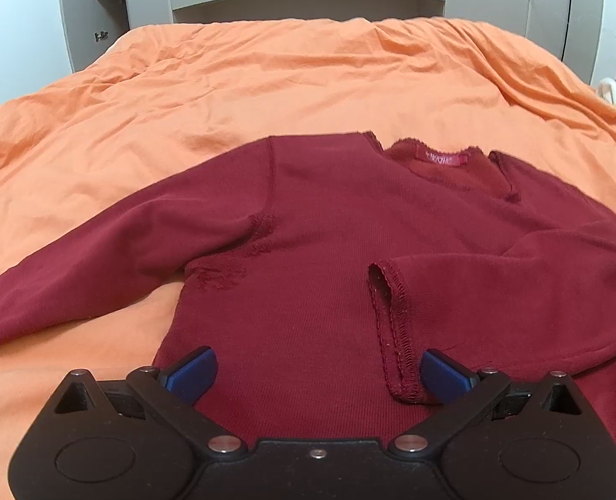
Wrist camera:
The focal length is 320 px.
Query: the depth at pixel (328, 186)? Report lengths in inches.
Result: 9.7 in
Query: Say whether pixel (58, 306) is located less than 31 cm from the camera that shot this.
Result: yes
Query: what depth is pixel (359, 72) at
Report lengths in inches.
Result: 21.1 in
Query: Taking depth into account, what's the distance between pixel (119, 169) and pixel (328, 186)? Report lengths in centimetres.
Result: 23.9 cm
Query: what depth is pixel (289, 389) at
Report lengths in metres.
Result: 0.136 m
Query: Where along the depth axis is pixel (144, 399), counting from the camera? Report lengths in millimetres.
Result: 72 mm
